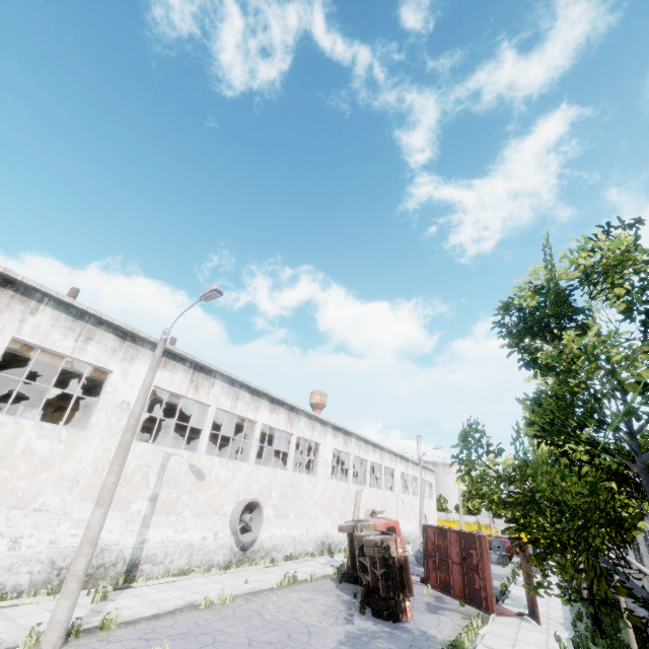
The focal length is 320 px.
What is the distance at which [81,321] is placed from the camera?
1377cm

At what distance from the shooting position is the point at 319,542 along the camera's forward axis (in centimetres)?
2527

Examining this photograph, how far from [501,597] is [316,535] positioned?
41.6 ft

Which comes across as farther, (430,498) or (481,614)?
(430,498)

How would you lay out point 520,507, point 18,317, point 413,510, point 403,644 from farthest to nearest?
point 413,510 > point 18,317 > point 403,644 > point 520,507

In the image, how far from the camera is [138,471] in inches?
580

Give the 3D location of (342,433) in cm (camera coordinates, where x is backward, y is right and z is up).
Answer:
(-3098, 169, -1041)

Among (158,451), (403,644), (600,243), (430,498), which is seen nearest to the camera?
(600,243)

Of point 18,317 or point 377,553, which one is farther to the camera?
point 377,553

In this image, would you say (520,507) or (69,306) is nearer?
(520,507)

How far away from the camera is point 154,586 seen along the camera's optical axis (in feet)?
44.8

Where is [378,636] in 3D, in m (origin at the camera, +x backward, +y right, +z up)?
(-11.15, 1.86, -10.71)

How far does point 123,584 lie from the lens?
42.9 ft

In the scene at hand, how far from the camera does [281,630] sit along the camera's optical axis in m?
10.7

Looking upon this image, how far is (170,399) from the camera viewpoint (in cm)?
1975

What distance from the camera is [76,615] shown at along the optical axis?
33.3ft

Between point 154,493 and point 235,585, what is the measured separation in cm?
570

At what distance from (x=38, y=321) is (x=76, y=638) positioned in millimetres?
10312

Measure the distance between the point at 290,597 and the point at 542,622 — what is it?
455 inches

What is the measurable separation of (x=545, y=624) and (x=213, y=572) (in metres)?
15.6

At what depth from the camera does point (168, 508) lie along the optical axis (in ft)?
51.3

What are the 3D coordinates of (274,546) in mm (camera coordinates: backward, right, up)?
(-21094, -3263, -14403)

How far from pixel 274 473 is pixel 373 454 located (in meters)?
17.1
